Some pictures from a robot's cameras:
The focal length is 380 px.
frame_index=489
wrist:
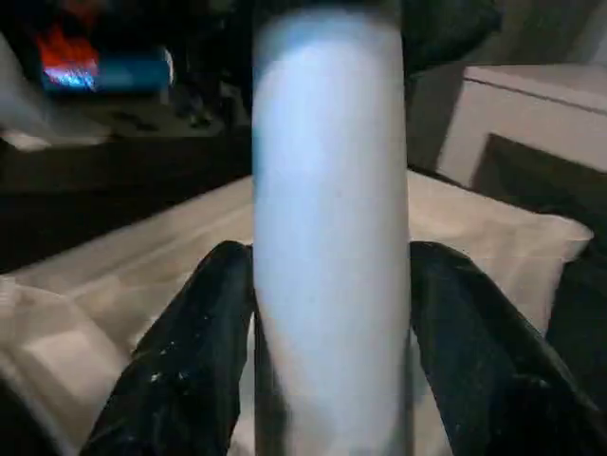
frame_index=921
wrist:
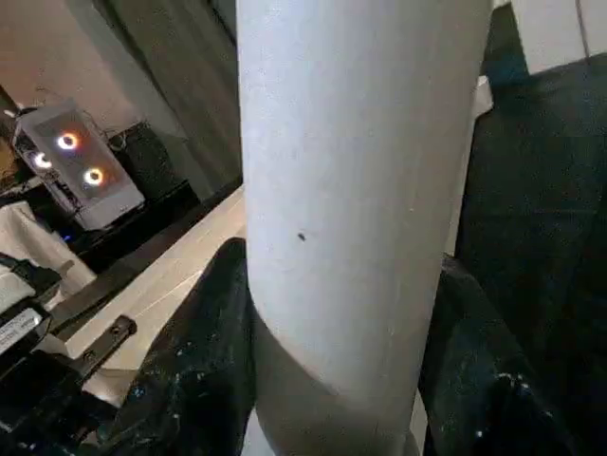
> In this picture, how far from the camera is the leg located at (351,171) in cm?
5.9
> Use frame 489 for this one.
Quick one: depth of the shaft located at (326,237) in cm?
8.0
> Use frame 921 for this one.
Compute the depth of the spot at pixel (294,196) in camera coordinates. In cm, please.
6.2
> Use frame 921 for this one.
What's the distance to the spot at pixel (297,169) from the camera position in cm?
6.1
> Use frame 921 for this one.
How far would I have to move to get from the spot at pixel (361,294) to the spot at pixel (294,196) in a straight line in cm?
2.1
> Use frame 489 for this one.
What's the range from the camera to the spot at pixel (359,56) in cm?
8.1
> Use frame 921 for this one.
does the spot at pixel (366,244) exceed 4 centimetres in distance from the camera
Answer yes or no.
Yes.
